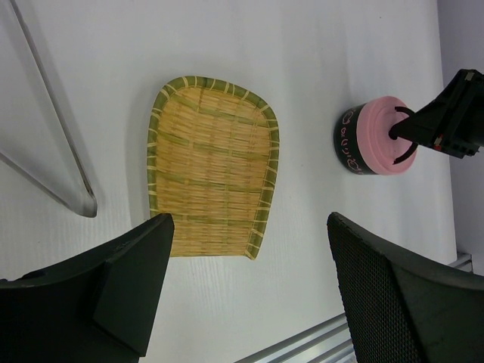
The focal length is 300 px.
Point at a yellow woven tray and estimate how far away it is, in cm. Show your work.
Location: (212, 174)
Edges: (208, 256), (216, 80)
Apparent size = sqrt((216 - 208)**2 + (256 - 80)**2) = 176 px
Physical size ~ 20.7 cm
Distance = focal length * physical size / apparent size = 300 * 20.7 / 176 = 35.3 cm
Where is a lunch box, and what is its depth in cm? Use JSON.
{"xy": [346, 140], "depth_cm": 45.7}
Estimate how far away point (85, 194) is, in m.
0.304
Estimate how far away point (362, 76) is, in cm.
53.4
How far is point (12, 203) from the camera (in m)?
0.273
